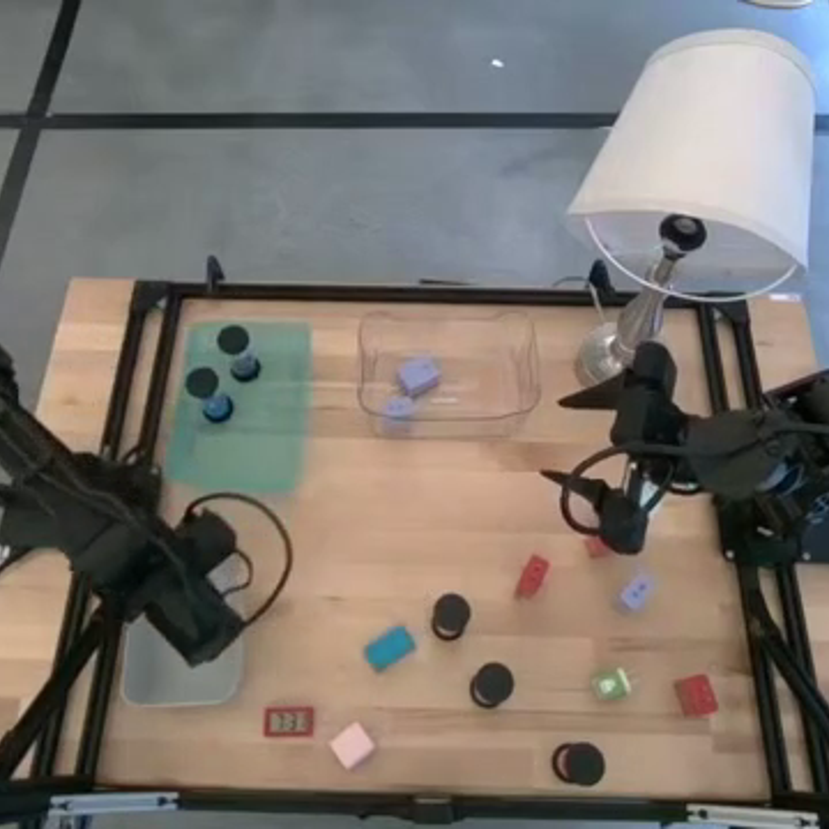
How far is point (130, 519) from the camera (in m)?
0.624
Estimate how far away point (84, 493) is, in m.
0.631
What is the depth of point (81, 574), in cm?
60.6
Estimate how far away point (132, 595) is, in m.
0.648
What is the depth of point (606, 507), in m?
0.624
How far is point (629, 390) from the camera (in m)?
0.666
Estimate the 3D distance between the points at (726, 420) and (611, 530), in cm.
14.0
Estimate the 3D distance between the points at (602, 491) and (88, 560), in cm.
43.8
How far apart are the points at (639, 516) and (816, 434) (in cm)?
15.3
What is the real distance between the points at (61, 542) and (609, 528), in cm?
46.0
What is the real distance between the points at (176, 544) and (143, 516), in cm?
4.0
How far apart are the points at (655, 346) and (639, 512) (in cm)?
15.0
